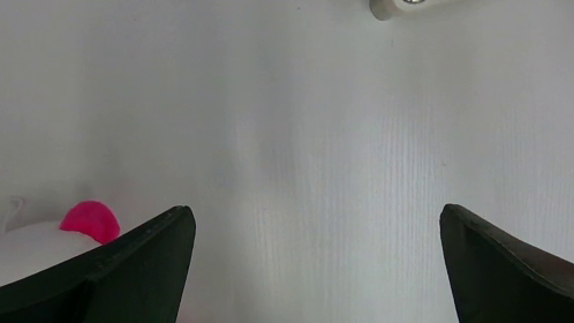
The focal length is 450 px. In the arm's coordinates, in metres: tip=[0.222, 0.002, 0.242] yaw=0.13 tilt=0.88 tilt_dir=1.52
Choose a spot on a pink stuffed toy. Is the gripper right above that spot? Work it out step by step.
Pink stuffed toy: at (28, 250)
Going straight down, the gripper lands at: (260, 182)
Error right in the image ~ -0.147 m
Error up in the image ~ -0.036 m
Image right, in the arm's axes = (cos(yaw), sin(yaw)) = (cos(0.13), sin(0.13)) = (0.992, 0.130)
Image up, in the arm's axes = (-sin(yaw), cos(yaw)) = (-0.130, 0.992)
Move = error right * image right + error up * image up = -0.147 * (0.992, 0.130) + (-0.036) * (-0.130, 0.992) = (-0.141, -0.055) m
Target = tip + move = (0.222, 0.002) + (-0.141, -0.055) = (0.081, -0.053) m
Length of the move = sqrt((-0.141)**2 + (-0.055)**2) = 0.151 m
Lined up (within 0.02 m)? 0.151 >= 0.02, so no
